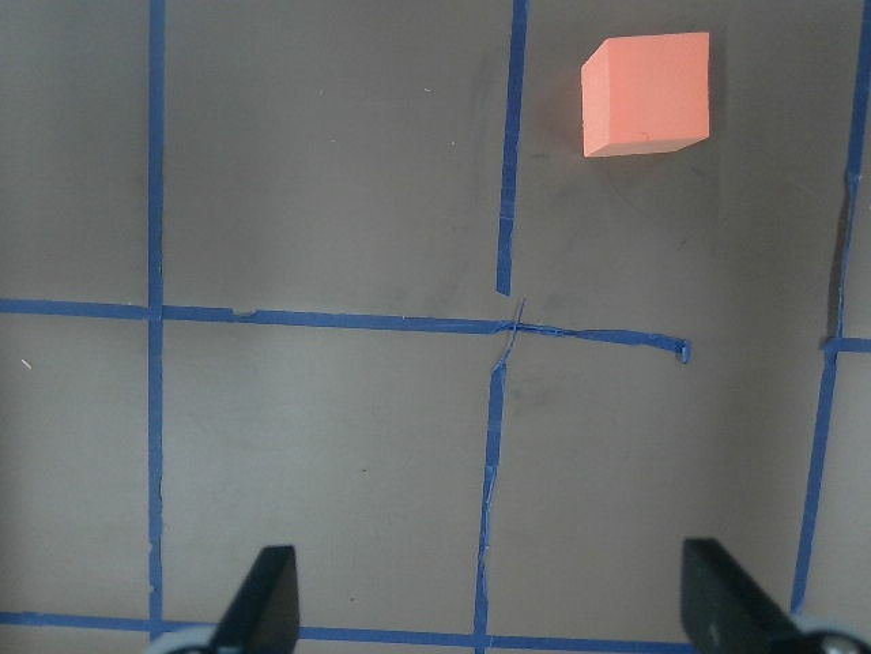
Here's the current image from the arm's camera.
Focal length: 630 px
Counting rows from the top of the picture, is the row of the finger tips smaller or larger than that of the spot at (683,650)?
The row number is smaller for the finger tips.

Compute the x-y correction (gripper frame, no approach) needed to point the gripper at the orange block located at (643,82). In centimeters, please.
The gripper should go 10.6cm right and 18.0cm up.

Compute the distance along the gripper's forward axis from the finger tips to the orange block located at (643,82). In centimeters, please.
I'd say 23.2cm.

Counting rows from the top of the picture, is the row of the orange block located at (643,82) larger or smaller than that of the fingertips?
The row number is smaller for the orange block located at (643,82).

